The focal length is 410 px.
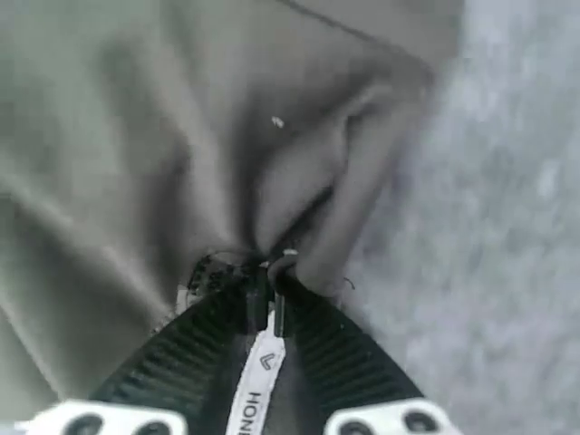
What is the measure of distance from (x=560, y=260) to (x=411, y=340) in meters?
0.049

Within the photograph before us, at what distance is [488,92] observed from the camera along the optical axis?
3.57 inches

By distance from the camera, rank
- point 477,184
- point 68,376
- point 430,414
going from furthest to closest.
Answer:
point 68,376 → point 477,184 → point 430,414

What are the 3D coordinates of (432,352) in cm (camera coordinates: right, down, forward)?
(4.9, 4.6, 13.7)

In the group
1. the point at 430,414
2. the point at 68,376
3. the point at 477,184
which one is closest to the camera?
the point at 430,414

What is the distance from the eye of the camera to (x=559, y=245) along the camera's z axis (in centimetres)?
11.2

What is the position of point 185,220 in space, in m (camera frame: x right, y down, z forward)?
(-0.028, 0.002, 0.116)

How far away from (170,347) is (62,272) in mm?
50

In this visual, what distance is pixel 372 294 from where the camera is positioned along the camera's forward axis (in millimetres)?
122

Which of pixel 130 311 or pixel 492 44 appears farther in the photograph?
pixel 130 311

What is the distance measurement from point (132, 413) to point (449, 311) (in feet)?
0.308

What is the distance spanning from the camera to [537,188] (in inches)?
4.04

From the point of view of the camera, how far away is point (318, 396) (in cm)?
8.3

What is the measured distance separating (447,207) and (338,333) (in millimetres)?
43

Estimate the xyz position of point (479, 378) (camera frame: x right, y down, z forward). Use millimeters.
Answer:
(67, 57, 143)

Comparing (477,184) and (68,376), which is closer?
(477,184)

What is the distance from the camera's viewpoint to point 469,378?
0.469 ft

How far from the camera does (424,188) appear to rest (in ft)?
0.341

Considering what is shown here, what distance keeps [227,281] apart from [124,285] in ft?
0.106

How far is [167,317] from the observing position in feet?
0.426

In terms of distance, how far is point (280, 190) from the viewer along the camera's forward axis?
0.108m

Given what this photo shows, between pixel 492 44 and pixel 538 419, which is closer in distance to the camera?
pixel 492 44
